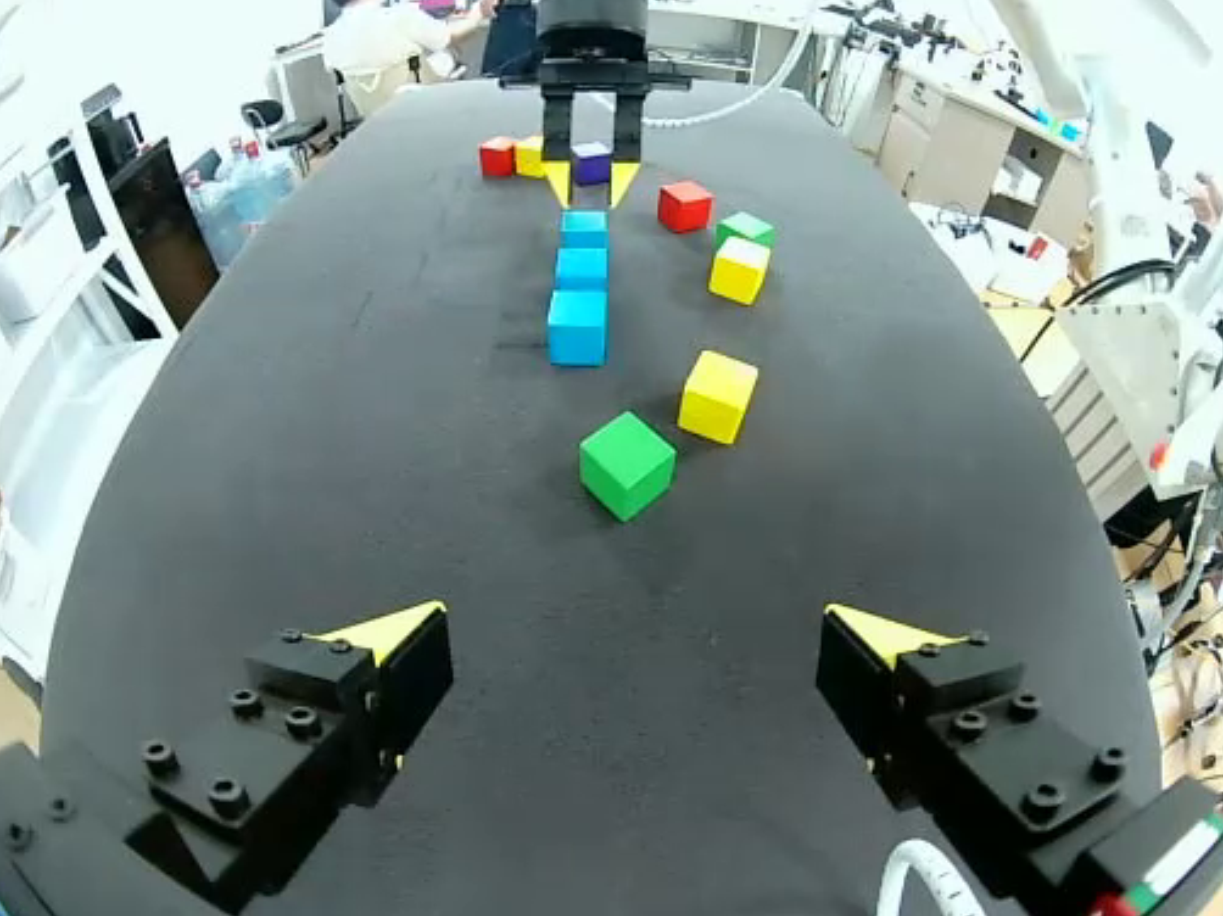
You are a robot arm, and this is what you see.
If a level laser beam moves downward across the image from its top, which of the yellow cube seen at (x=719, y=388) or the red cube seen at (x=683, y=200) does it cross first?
The red cube

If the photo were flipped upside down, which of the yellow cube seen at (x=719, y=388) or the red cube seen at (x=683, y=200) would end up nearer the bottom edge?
The red cube

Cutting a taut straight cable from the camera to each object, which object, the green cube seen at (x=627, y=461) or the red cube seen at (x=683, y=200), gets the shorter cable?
The green cube

